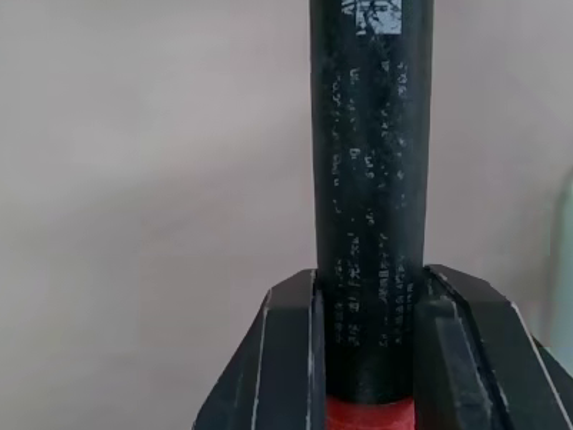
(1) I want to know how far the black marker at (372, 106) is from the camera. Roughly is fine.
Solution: It's roughly 8 cm from the lens.
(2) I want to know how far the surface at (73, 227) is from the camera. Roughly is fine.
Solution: It's roughly 12 cm from the lens.
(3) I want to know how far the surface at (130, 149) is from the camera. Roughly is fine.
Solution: It's roughly 12 cm from the lens.
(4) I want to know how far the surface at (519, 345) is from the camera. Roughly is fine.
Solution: It's roughly 7 cm from the lens.
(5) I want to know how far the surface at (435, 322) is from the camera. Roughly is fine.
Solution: It's roughly 8 cm from the lens.
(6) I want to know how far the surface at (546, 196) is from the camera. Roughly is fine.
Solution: It's roughly 14 cm from the lens.
